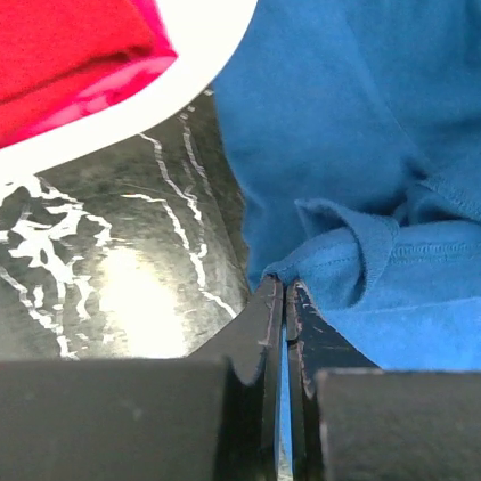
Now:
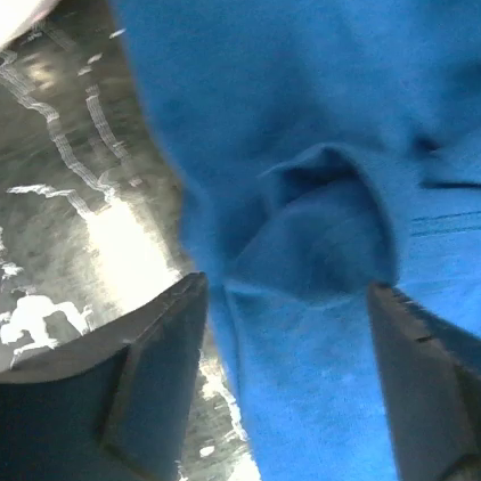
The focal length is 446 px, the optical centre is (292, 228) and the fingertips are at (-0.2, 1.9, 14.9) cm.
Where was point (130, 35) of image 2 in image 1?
[222, 95]
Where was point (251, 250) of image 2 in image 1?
[296, 255]
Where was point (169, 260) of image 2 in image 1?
[230, 251]
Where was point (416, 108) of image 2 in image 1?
[411, 149]
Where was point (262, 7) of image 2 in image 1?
[308, 81]
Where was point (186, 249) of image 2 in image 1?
[244, 242]
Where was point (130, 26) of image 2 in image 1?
[223, 89]
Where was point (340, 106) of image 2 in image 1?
[357, 146]
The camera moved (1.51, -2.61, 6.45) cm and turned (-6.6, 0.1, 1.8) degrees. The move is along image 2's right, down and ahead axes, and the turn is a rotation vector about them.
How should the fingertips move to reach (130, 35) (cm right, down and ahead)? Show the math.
Same point in image 1: (222, 95)
Lens distortion: small
Corrected for the turn = (222, 95) rotated by (6.6, -0.1, -1.8) degrees = (213, 39)
Parallax in x = 213 − 130 = 83 px
Pixels from centre = 213 − 292 = -79 px
Depth = (focal length × move right − pixels from centre × move ahead) ÷ parallax = (446 × 1.51 − (-79) × 6.45) ÷ 83 = (673.46 − (-509.55)) ÷ 83 = 1183.01 ÷ 83 = 14.3 cm
Right of the camera = (x − centre x) × depth ÷ focal length = (130 − 292) × 14.3 ÷ 446 = -5.2 cm
Down from the camera = (y − centre y) × depth ÷ focal length = (35 − 228) × 14.3 ÷ 446 = -6.2 cm
From the fingertips = (right, down, depth) − fingertips = (-5.2, -6.2, 14.3) − (-0.2, 1.9, 14.9) = (-5.0, -8.1, -0.6) cm
If I closed now, would that point be between the fingertips? no
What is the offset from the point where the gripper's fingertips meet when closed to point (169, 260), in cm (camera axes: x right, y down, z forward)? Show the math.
Same point in image 1: (230, 251)
Lens distortion: small
Corrected for the turn = (230, 251) rotated by (6.6, -0.1, -1.8) degrees = (229, 202)
Parallax in x = 229 − 169 = 60 px
Pixels from centre = 229 − 292 = -63 px
Depth = (focal length × move right − pixels from centre × move ahead) ÷ parallax = (446 × 1.51 − (-63) × 6.45) ÷ 60 = (673.46 − (-406.35)) ÷ 60 = 1079.81 ÷ 60 = 18.0 cm
Right of the camera = (x − centre x) × depth ÷ focal length = (169 − 292) × 18.0 ÷ 446 = -5.0 cm
Down from the camera = (y − centre y) × depth ÷ focal length = (260 − 228) × 18.0 ÷ 446 = 1.3 cm
From the fingertips = (right, down, depth) − fingertips = (-5.0, 1.3, 18.0) − (-0.2, 1.9, 14.9) = (-4.8, -0.6, 3.1) cm
If I closed now, would that point be between the fingertips? no
